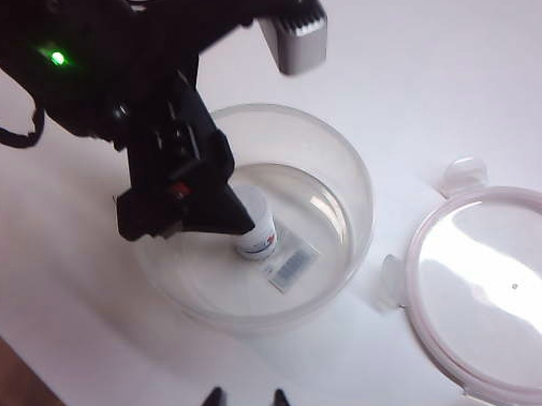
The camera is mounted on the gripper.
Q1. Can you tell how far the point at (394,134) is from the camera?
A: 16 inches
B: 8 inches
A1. A

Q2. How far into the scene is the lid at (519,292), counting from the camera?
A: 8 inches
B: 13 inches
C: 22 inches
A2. B

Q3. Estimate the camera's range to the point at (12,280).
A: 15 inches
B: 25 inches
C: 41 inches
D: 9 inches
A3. A

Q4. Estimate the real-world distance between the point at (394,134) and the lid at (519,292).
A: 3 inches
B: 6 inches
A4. B

